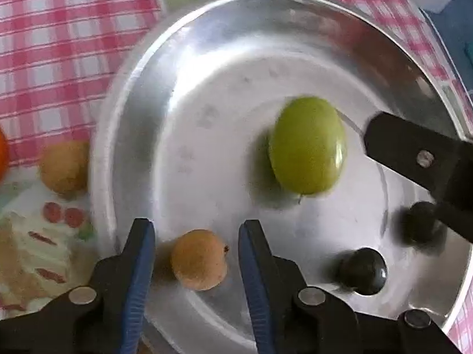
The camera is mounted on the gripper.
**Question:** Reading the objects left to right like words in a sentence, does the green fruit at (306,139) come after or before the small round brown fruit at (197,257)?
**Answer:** after

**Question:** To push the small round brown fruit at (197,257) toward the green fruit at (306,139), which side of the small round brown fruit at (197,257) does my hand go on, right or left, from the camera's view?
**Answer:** left

